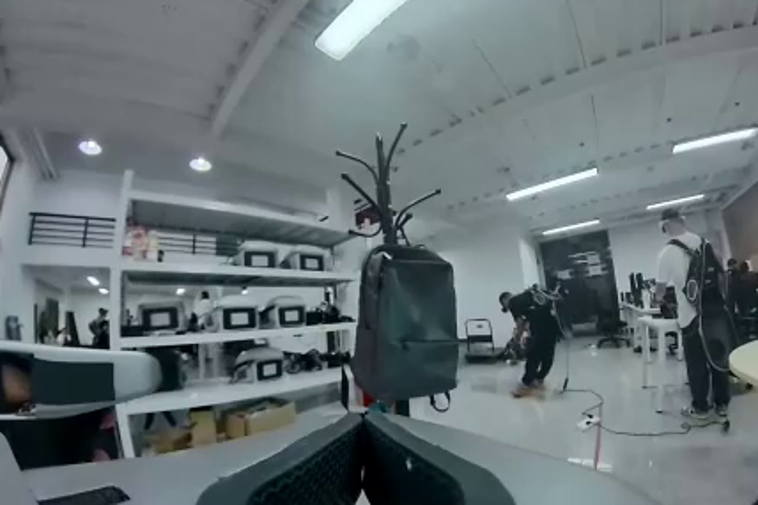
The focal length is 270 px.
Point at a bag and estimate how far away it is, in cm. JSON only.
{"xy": [408, 348], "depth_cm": 64.5}
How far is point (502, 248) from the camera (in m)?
4.51
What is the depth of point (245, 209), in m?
1.71
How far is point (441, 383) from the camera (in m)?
0.68
